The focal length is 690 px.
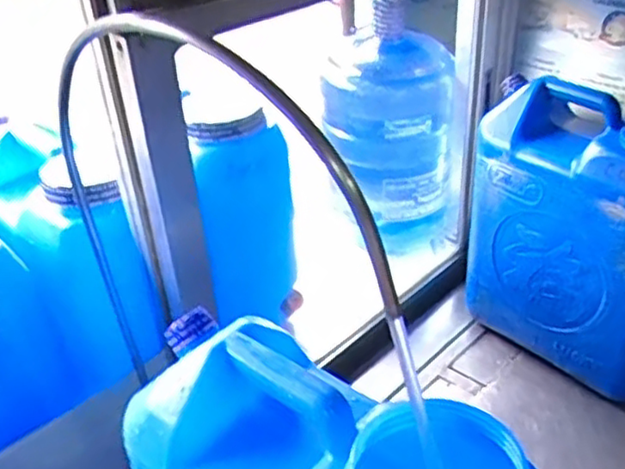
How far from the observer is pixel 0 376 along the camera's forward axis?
31.02 inches

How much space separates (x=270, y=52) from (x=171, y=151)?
2.156ft

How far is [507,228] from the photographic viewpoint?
1.018 m

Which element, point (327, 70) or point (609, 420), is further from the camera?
point (327, 70)

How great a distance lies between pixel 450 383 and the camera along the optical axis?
108.7cm

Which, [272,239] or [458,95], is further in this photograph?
[458,95]

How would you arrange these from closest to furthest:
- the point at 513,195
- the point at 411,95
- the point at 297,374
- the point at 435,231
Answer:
the point at 297,374 → the point at 513,195 → the point at 411,95 → the point at 435,231

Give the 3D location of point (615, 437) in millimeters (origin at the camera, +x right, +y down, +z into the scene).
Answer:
(450, 302, 992)

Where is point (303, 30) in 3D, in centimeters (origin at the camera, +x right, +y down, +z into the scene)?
(-1.7, -37.0, 124.8)

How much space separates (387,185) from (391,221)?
0.284 feet

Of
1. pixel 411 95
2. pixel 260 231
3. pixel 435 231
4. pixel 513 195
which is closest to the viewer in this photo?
pixel 513 195

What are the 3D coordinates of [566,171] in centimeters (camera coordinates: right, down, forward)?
(35.0, -8.6, 92.0)

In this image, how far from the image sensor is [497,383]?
1065 mm

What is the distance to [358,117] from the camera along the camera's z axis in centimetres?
127.1

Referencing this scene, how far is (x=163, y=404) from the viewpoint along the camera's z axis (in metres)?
0.532

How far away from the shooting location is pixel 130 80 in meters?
0.646

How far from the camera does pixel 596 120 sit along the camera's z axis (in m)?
0.965

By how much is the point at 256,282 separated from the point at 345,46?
0.599 metres

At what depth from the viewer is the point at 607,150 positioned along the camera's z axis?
889mm

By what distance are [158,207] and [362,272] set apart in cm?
82.1

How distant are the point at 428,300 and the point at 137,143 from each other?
76.7 centimetres

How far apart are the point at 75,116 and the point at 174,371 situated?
1.917 feet
